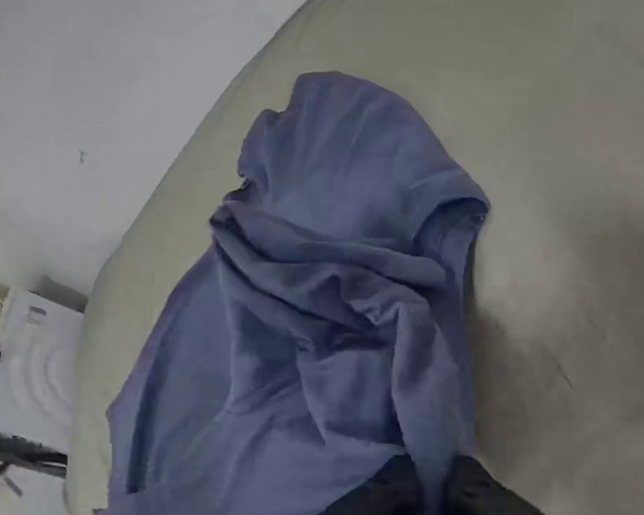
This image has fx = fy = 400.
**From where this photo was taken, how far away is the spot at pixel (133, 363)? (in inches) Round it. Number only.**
23

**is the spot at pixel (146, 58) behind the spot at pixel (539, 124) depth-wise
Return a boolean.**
True

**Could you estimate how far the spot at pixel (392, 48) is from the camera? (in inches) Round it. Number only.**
15

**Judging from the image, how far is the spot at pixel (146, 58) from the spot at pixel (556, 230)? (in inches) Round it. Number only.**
46

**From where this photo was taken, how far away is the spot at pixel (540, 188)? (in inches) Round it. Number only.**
7

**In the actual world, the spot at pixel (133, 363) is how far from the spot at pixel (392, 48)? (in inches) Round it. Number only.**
22

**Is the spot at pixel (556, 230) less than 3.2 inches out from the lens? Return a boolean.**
False

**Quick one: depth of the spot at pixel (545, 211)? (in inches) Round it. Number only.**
7

